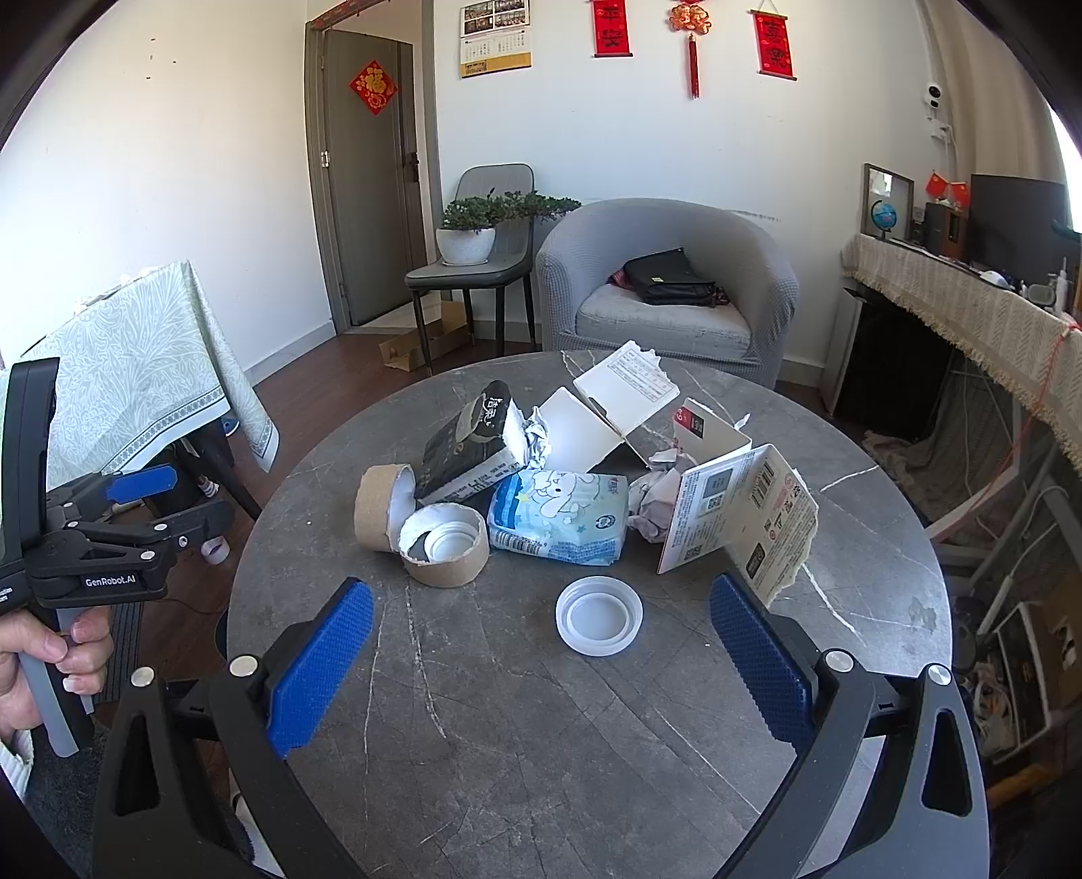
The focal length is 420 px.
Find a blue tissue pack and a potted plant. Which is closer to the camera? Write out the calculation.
Blue tissue pack: pixel (562, 514), depth ≈ 23.0 cm
Potted plant: pixel (474, 230), depth ≈ 128.8 cm
Compare the depths: 23.0 < 128.8
Closer to the camera: blue tissue pack
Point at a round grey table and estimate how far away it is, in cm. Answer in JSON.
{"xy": [474, 710], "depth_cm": 15.2}
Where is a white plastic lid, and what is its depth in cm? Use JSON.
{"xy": [599, 616], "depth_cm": 18.7}
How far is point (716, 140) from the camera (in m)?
1.099
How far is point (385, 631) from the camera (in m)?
0.184
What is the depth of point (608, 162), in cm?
129.5
